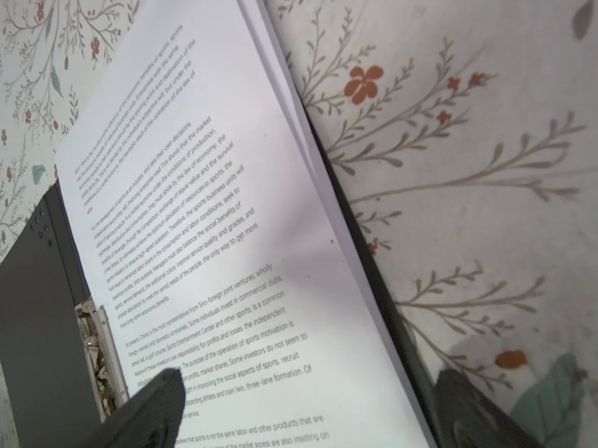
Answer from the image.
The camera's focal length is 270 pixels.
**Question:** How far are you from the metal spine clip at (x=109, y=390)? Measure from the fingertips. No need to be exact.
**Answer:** around 20 cm

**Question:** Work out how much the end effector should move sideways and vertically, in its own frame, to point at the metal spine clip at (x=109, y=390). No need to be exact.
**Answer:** 15 cm left and 11 cm down

